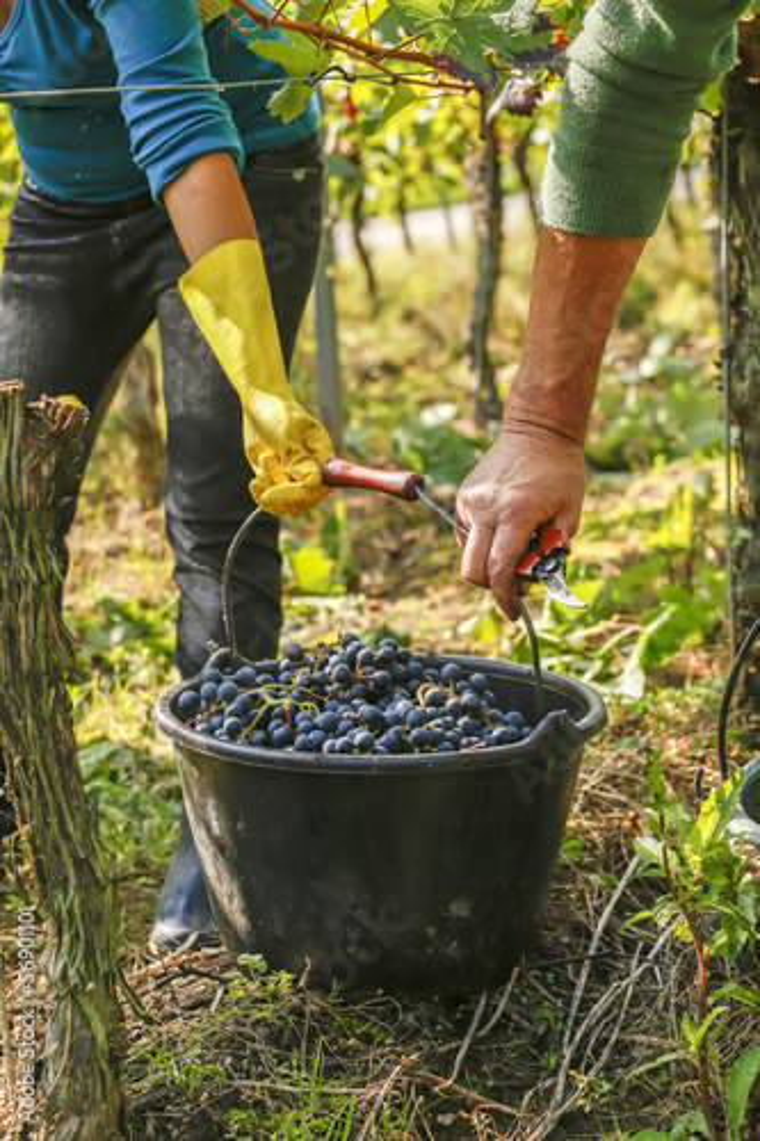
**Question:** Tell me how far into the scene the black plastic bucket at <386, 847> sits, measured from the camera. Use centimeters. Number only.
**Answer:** 152.8

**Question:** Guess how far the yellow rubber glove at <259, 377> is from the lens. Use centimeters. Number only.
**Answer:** 162.2

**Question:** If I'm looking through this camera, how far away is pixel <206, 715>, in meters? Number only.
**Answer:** 1.642

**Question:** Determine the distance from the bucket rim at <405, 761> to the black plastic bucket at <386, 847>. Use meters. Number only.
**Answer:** 0.089

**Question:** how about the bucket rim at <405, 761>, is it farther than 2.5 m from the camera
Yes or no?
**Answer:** No

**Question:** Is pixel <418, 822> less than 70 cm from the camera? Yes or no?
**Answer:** No

